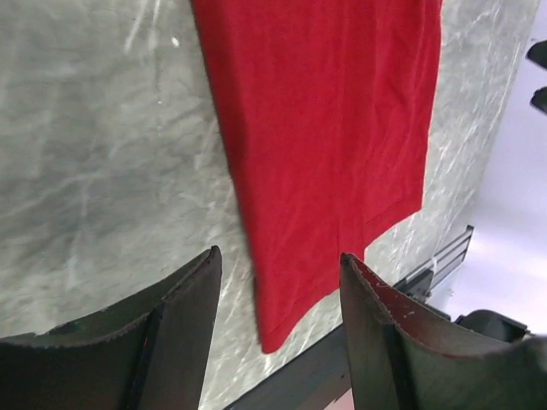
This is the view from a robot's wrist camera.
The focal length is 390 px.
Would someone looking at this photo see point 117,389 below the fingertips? yes
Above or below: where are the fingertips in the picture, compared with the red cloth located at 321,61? below
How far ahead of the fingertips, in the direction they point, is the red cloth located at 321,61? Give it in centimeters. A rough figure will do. 13
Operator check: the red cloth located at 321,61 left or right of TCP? right
